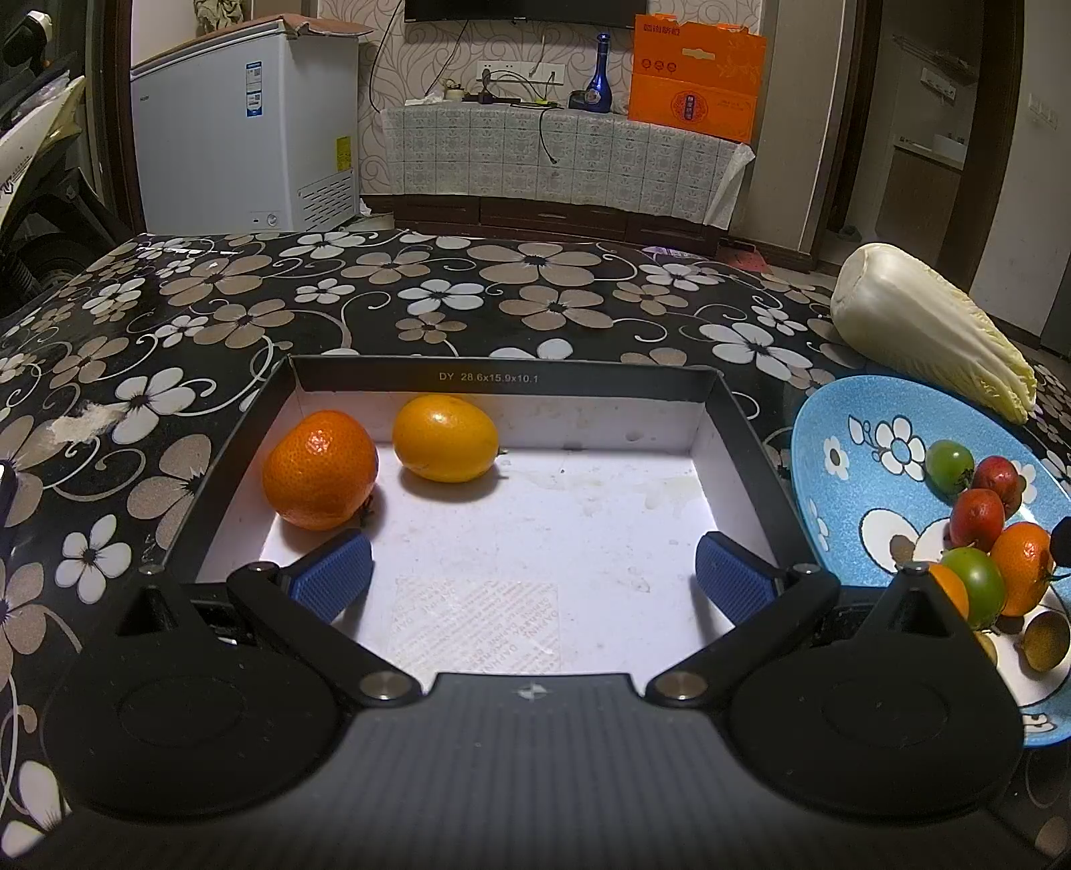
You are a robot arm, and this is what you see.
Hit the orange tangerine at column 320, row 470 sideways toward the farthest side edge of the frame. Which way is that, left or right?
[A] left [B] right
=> B
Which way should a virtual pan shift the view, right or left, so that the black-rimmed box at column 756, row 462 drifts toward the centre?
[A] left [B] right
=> B
